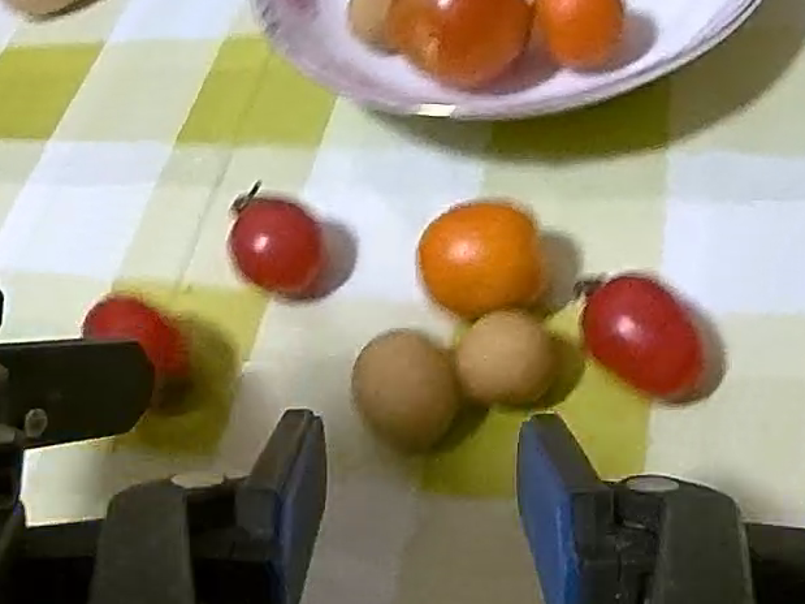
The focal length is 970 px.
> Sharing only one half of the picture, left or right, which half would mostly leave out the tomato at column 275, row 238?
Right
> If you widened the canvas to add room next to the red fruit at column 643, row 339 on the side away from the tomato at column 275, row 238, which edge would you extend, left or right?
Right
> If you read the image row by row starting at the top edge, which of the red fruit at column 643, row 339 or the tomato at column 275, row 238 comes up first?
The tomato
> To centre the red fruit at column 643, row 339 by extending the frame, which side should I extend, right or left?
Right
